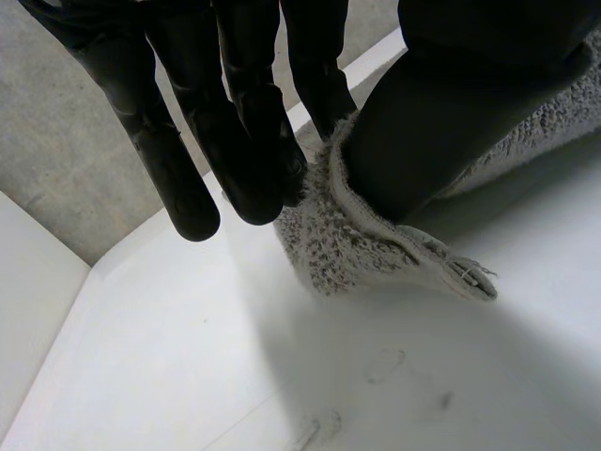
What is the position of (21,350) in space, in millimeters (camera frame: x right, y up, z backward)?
(-304, -133, -396)

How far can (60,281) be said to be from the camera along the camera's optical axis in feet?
1.765

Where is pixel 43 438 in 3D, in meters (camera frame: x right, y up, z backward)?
(-0.195, -0.159, -0.277)

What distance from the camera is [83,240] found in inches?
25.00

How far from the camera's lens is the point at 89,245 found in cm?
64.0

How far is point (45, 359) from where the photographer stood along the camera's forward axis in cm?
41.1

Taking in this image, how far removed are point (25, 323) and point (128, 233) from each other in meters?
0.250

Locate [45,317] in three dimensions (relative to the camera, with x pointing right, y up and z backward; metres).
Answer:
(-0.322, -0.111, -0.460)

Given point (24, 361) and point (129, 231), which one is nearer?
point (24, 361)

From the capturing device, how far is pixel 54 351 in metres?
0.411

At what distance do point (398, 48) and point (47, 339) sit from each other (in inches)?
24.88

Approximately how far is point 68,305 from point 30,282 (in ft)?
0.186

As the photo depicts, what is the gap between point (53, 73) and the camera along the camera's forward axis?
1.788ft

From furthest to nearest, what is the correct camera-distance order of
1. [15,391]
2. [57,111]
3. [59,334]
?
[57,111], [59,334], [15,391]

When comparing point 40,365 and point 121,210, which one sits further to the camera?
point 121,210

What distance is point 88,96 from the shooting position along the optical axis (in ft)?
1.864

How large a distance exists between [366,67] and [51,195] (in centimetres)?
55.6

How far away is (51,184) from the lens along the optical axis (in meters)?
0.593

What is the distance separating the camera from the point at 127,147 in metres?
0.609

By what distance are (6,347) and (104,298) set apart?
10.3 centimetres

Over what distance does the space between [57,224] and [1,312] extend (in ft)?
0.787

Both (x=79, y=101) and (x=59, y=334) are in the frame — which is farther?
(x=79, y=101)

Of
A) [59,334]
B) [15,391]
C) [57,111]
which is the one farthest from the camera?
[57,111]
